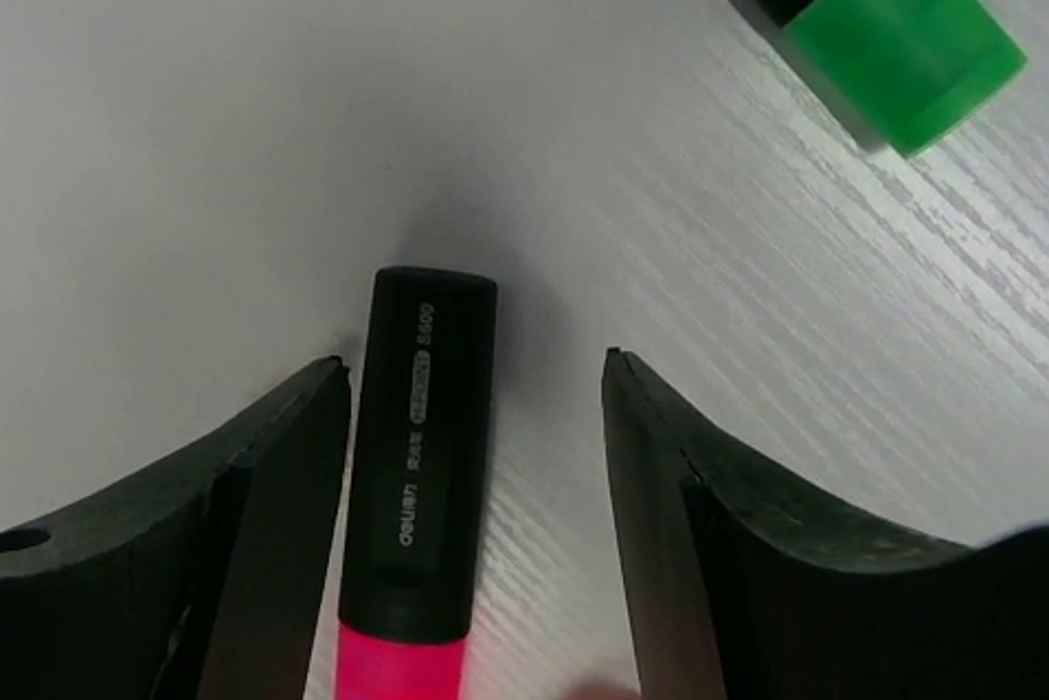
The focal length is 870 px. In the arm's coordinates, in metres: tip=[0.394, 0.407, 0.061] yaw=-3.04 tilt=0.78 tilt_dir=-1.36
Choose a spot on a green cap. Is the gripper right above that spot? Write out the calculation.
Green cap: at (898, 34)
Where the gripper would land: (485, 352)
Gap right in the picture ≈ 0.070 m
Gap up in the picture ≈ 0.056 m
Picture right, in the arm's axes = (cos(yaw), sin(yaw)) = (cos(-3.04), sin(-3.04)) = (-0.995, -0.101)
Picture up, in the arm's axes = (-sin(yaw), cos(yaw)) = (0.101, -0.995)
Move = gap right · picture right + gap up · picture up = 0.070 · (-0.995, -0.101) + 0.056 · (0.101, -0.995) = (-0.064, -0.063) m
Target = tip + move = (0.394, 0.407) + (-0.064, -0.063) = (0.330, 0.344) m
Distance to move = √((-0.064)² + (-0.063)²) = 0.090 m
Lined up (within 0.02 m)? 0.090 ≥ 0.02, so no
